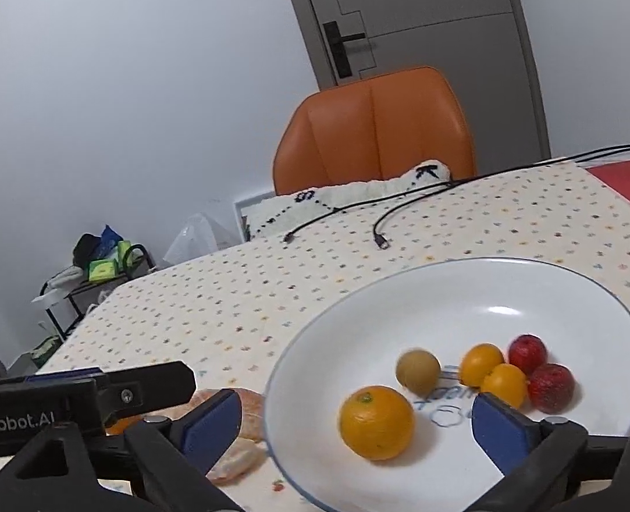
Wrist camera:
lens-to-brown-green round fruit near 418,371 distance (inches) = 9.1
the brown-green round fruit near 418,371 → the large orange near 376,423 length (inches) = 1.9
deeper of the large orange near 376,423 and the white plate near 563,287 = white plate
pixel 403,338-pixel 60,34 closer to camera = pixel 403,338
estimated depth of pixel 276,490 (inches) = 8.4
